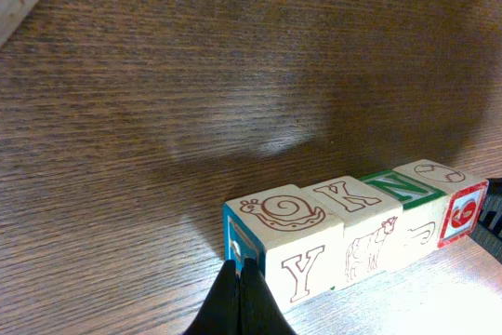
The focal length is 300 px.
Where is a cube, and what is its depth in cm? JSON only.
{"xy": [282, 228], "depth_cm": 9.5}
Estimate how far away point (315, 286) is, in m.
0.103
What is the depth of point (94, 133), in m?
0.085
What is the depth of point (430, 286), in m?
0.223
